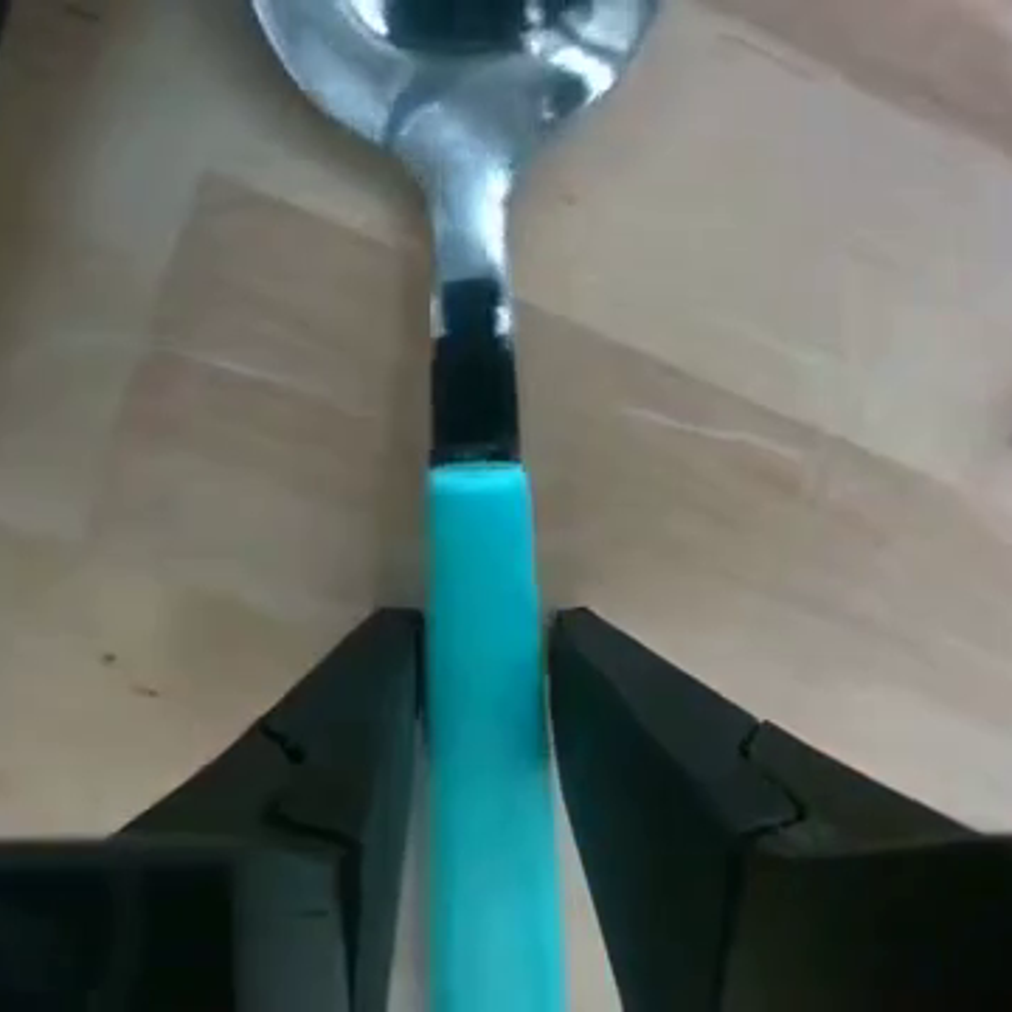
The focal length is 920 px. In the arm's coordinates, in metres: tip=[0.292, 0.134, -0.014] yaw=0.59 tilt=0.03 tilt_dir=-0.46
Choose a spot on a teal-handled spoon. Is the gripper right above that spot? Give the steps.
Teal-handled spoon: pixel (468, 335)
Going straight down, the gripper lands at: (506, 658)
Error right in the image ≈ -0.006 m
Error up in the image ≈ 0.039 m
Image right, in the arm's axes = (cos(yaw), sin(yaw)) = (cos(0.59), sin(0.59)) = (0.831, 0.556)
Image up, in the arm's axes = (-sin(yaw), cos(yaw)) = (-0.556, 0.831)
Move = error right × image right + error up × image up = -0.006 × (0.831, 0.556) + 0.039 × (-0.556, 0.831) = (-0.027, 0.029) m
Target = tip + move = (0.292, 0.134) + (-0.027, 0.029) = (0.265, 0.163) m
Distance to move = √((-0.027)² + 0.029²) = 0.040 m
Lined up (within 0.02 m)? 0.040 ≥ 0.02, so no
